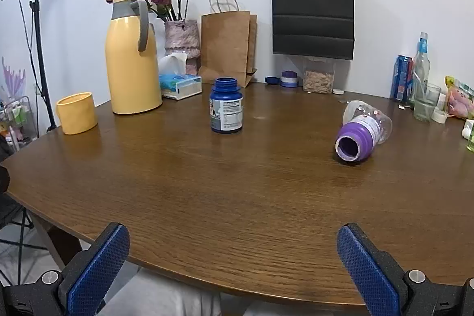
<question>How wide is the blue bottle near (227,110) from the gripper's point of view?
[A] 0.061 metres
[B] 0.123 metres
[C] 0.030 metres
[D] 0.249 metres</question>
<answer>A</answer>
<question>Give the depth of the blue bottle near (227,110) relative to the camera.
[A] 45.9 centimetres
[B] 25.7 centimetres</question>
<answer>A</answer>
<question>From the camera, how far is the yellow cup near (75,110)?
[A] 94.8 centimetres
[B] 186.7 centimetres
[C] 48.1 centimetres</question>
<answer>C</answer>
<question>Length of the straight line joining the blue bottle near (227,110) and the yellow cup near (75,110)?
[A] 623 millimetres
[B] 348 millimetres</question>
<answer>B</answer>
